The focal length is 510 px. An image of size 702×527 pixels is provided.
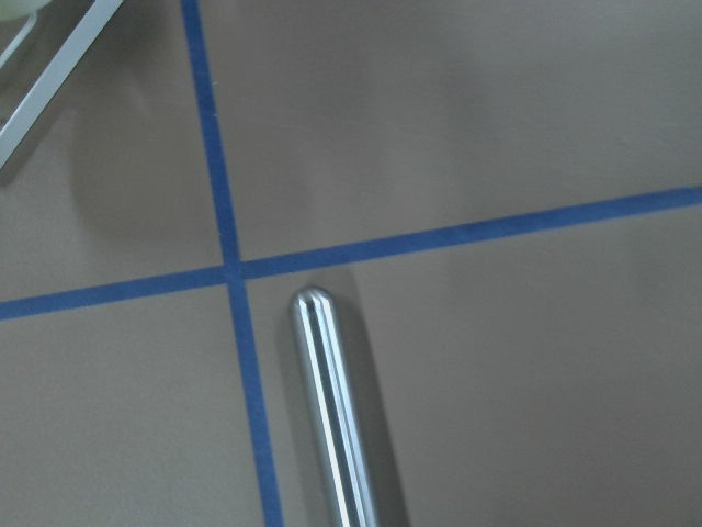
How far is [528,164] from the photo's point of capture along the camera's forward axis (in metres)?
0.258

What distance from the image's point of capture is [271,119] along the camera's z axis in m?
0.270

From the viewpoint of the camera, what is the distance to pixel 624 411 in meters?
0.251

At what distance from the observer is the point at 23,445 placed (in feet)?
0.903

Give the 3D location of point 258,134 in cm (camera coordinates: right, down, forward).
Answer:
(-4.9, -7.0, 27.0)

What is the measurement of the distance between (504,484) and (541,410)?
42mm

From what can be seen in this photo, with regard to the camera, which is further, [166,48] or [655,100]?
[166,48]

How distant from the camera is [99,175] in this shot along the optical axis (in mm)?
276

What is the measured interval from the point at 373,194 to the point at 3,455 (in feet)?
0.803

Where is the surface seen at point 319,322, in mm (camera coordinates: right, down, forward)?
(-15, 27, 248)

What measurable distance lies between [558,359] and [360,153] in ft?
0.475

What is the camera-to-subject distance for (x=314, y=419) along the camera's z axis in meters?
0.249

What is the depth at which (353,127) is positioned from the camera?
266 millimetres

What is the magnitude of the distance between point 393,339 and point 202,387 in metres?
0.103

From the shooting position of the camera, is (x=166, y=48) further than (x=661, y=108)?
Yes

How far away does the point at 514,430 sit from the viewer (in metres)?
0.255

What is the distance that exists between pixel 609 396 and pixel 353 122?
0.618 ft

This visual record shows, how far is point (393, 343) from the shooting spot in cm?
26.1

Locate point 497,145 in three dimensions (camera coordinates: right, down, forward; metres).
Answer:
(0.074, -0.062, 0.260)

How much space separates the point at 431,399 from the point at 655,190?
152 mm
